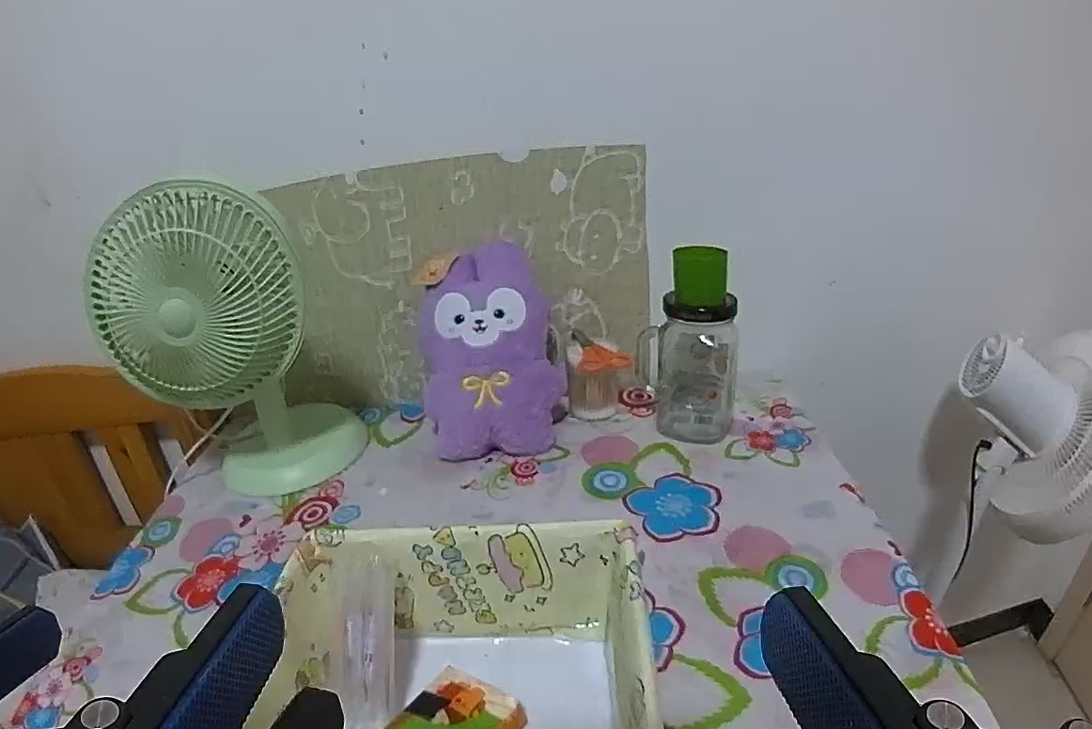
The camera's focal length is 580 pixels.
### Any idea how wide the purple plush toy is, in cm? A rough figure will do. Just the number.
12

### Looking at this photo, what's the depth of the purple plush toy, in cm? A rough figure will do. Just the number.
55

